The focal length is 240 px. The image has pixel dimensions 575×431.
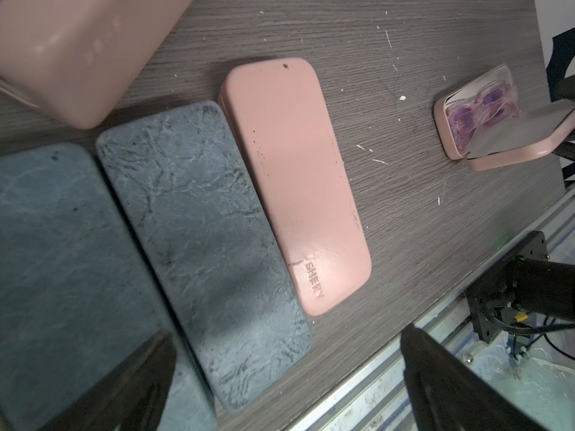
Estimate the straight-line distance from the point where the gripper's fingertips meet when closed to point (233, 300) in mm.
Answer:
47

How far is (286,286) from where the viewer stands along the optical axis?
5.84 inches

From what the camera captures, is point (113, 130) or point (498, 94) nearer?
point (113, 130)

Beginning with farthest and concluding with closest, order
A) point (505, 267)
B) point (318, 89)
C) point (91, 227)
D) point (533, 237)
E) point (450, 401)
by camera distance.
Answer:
point (533, 237) → point (505, 267) → point (318, 89) → point (91, 227) → point (450, 401)

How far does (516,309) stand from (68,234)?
18.13 inches

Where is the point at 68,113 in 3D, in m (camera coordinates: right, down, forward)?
(-0.087, -0.038, 0.093)

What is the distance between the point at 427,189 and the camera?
0.877 feet

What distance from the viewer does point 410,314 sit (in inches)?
10.00

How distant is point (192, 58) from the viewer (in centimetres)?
15.7

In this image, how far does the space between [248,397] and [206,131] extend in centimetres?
14.1

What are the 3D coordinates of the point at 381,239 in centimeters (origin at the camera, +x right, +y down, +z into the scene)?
(9.0, 2.1, 23.5)

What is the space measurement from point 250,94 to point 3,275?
0.14 m

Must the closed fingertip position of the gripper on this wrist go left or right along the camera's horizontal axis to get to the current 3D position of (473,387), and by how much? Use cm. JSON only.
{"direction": "right", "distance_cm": 5.1}

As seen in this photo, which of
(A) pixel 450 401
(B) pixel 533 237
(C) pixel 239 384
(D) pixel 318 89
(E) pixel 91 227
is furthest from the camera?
(B) pixel 533 237

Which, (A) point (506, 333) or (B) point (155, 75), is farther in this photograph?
(A) point (506, 333)

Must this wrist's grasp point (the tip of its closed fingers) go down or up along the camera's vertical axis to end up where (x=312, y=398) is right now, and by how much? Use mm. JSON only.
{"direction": "down", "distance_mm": 91}

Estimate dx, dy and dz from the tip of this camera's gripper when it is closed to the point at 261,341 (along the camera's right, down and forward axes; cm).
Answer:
(-1.4, 2.0, 4.5)

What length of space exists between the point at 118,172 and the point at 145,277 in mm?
48

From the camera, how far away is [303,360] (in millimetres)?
196

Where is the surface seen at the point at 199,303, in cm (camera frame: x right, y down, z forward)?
(-4.6, 4.3, 12.6)

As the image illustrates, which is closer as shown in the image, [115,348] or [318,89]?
[115,348]

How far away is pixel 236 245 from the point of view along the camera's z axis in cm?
13.5

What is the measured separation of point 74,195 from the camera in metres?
0.10

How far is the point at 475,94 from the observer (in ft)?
0.97

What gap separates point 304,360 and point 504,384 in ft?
1.03

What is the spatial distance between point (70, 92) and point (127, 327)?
9.4 cm

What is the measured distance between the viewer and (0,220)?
0.302 ft
